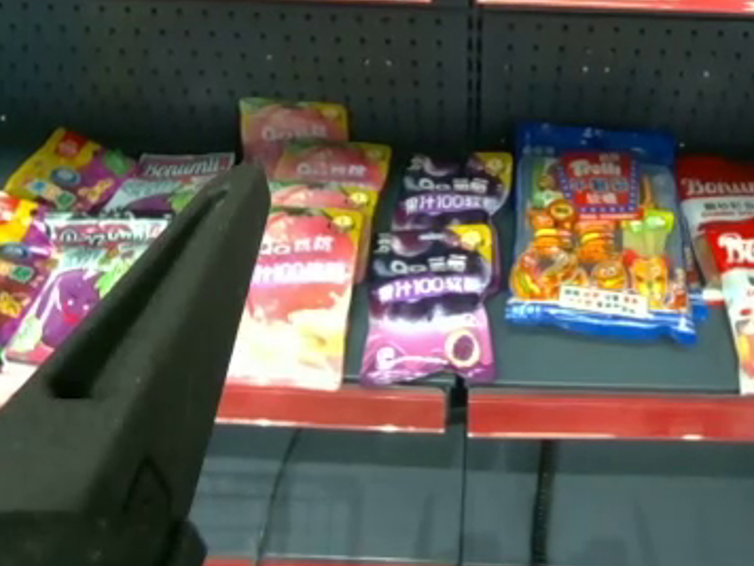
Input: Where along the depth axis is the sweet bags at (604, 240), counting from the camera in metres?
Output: Roughly 0.617 meters.
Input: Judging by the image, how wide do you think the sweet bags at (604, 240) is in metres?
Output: Roughly 0.151 meters.
